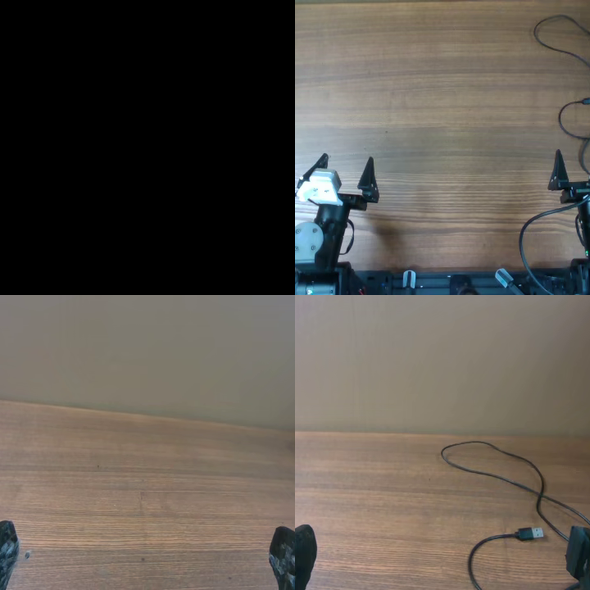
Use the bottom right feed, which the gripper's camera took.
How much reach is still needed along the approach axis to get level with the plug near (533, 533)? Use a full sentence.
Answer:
Only counting the approach direction, the plug near (533, 533) is forward of the fingertip plane by 7.3 in.
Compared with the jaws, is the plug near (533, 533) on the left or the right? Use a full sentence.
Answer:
Relative to my fingers, the plug near (533, 533) is on my right.
